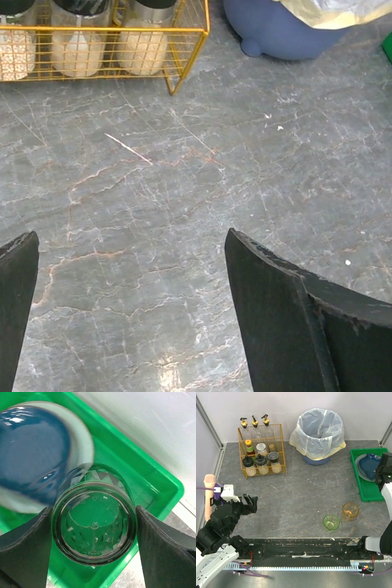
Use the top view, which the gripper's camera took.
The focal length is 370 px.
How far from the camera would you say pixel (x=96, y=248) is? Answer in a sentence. Measured from the camera, pixel (x=96, y=248) is 37.8cm away.
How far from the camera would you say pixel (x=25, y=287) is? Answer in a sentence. Pixel (x=25, y=287) sits 12.1cm from the camera.
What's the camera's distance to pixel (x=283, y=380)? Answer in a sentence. Pixel (x=283, y=380) is at a depth of 9.7cm.
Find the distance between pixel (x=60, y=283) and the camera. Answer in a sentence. The distance between the lens and pixel (x=60, y=283) is 35.1cm.
